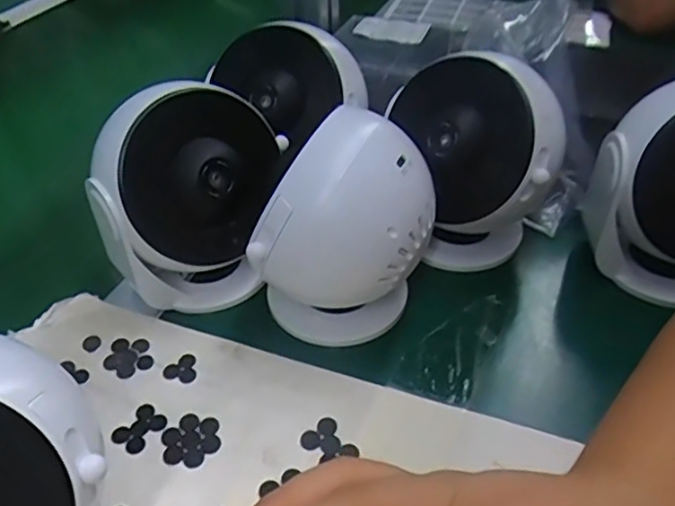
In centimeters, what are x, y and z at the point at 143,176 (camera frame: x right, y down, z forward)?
(-10.3, -4.1, 32.9)

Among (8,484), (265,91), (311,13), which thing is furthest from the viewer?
(311,13)

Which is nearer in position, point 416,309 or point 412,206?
point 412,206

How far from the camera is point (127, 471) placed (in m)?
0.303

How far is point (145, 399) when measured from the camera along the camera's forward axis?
333 millimetres

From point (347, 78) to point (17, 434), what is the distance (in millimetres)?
284

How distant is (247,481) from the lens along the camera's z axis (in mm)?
297

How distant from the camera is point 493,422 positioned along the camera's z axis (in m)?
0.319

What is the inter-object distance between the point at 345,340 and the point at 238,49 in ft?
0.664

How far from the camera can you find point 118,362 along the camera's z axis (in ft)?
1.150

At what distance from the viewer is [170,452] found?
0.310 m

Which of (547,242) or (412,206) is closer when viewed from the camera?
(412,206)

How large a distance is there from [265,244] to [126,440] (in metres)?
0.123

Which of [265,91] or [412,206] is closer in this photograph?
[412,206]

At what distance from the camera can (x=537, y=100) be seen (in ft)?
1.149

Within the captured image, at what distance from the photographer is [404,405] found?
0.329 m

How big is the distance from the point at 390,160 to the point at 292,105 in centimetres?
11.5

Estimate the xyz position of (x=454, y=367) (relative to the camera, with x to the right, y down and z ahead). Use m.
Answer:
(0.066, 0.064, 0.348)

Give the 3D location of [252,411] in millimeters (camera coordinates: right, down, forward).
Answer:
(-45, 84, 328)

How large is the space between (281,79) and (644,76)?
17.16 inches

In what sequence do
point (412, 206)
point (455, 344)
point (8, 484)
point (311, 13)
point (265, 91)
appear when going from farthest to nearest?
point (311, 13) > point (265, 91) > point (455, 344) > point (412, 206) > point (8, 484)

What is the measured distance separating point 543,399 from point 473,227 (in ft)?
0.355

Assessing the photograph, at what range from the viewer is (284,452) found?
1.010ft
